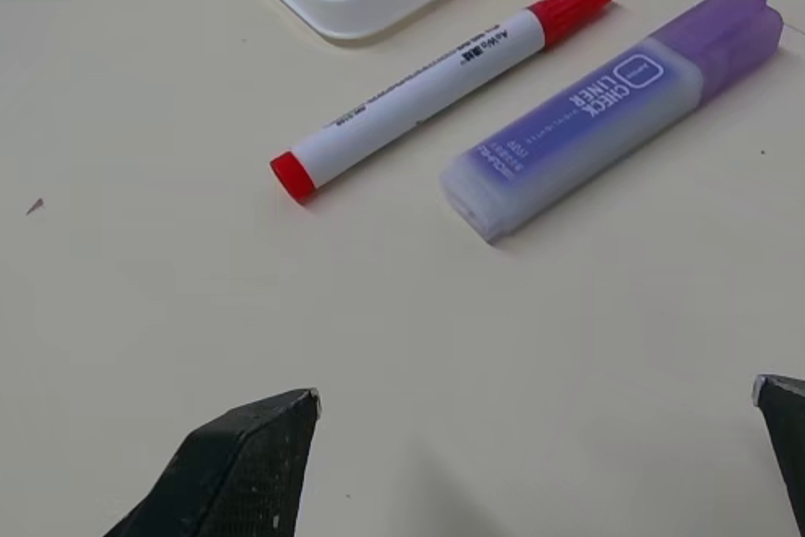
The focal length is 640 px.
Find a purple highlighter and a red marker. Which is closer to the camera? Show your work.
Purple highlighter: pixel (524, 168), depth ≈ 17.8 cm
Red marker: pixel (539, 28), depth ≈ 21.1 cm
Depths: 17.8 < 21.1
Closer: purple highlighter
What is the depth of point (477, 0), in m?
0.24
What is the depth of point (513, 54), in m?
0.21
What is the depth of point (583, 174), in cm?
18.5
